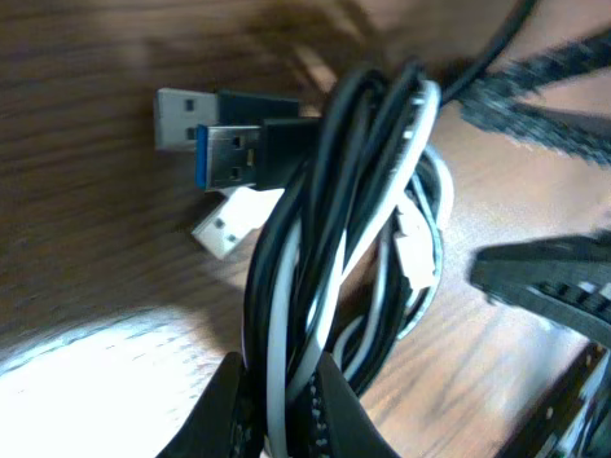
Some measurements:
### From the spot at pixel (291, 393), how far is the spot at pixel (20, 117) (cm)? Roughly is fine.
7

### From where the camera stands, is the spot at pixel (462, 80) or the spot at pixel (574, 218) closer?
spot at pixel (462, 80)

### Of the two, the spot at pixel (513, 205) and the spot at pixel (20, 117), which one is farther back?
spot at pixel (513, 205)

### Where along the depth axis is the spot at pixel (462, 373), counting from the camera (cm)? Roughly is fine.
26

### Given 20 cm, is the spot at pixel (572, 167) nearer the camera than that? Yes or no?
No

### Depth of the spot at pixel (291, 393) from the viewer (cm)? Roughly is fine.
8

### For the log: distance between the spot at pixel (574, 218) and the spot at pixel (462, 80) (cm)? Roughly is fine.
23

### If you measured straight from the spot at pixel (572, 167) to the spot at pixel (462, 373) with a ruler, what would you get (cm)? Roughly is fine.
15

